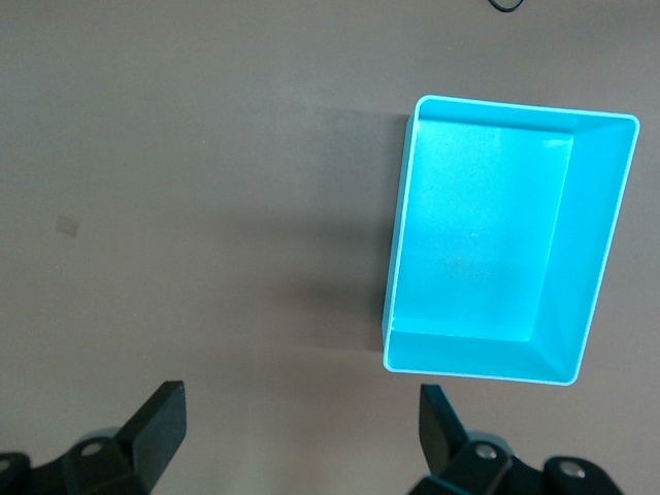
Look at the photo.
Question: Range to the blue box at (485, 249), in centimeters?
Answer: 55.2

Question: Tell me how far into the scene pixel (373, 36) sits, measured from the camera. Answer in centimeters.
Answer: 49.9

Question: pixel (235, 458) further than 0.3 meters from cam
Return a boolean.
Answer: true

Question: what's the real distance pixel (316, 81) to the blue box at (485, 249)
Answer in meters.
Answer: 0.319

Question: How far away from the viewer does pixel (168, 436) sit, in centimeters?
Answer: 13.6

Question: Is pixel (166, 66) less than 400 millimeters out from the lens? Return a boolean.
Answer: false

